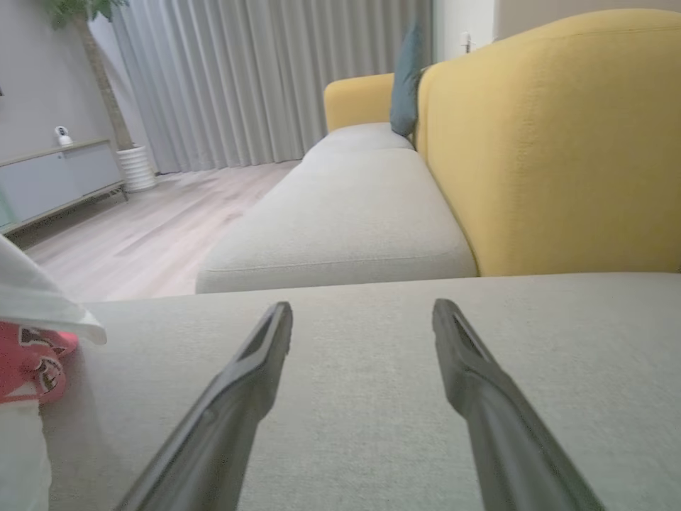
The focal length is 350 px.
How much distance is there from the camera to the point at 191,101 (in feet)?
12.270

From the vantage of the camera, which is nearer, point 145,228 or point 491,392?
point 491,392

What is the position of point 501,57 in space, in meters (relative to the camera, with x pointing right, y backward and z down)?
(0.274, -0.599, -0.335)

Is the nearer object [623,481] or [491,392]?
[491,392]

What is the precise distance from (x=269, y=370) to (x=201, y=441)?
2.5cm

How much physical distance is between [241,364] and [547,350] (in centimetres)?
31.6

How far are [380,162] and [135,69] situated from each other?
358.0cm

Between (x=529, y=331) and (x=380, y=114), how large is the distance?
2610mm

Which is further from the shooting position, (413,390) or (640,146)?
(640,146)

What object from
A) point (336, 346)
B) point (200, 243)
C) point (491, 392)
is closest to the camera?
point (491, 392)

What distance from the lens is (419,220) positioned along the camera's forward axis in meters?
0.735

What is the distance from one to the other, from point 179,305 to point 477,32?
2.009 metres

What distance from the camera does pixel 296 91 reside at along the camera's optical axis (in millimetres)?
3591

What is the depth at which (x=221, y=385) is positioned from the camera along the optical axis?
0.076 m

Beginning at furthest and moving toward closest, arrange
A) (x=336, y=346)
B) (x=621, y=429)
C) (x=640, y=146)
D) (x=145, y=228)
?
(x=145, y=228)
(x=640, y=146)
(x=336, y=346)
(x=621, y=429)

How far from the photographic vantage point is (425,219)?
2.441 feet

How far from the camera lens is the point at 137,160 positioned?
3238mm

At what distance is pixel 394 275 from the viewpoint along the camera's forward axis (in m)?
0.631

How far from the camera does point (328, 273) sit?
64.9 cm

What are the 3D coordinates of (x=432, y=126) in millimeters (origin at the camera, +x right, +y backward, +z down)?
(347, -1338, -483)

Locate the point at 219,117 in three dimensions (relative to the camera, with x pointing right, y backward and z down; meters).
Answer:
(-1.243, -3.766, -1.417)

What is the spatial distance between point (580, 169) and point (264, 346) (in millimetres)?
544

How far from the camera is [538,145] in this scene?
0.482 metres
